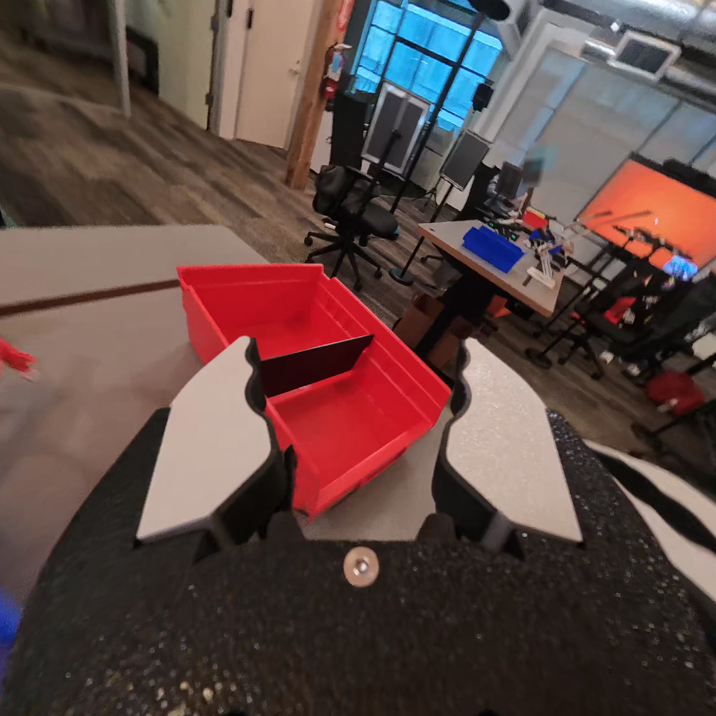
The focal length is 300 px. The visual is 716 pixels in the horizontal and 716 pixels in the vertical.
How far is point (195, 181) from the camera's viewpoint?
2.48 m

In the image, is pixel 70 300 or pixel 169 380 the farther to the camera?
pixel 70 300

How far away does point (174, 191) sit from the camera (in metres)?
2.22

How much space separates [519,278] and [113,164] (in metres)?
2.82

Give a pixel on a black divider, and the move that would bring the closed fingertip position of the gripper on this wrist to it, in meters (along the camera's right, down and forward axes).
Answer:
(313, 363), offset (-0.056, 0.017, 0.232)

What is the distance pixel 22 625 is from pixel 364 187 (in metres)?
2.59

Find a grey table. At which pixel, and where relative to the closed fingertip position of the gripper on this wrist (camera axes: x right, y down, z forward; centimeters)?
(97, 349), offset (-29.5, 0.0, 19.6)

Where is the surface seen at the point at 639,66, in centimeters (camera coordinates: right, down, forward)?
(374.8, -387.2, 399.7)

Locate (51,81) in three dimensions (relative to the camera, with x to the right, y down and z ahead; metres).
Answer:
(-2.844, -2.567, 2.785)

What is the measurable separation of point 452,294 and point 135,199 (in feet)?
6.84

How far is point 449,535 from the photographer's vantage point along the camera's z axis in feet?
0.19

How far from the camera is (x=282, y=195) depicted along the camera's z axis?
10.074ft

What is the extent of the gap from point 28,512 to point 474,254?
5.539 feet

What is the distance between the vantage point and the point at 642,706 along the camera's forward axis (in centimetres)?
3.7

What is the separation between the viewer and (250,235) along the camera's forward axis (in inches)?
86.77

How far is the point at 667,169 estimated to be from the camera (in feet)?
12.54

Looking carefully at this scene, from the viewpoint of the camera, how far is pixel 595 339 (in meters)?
3.57

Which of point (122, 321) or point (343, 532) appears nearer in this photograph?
point (343, 532)

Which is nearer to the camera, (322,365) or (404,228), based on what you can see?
(322,365)
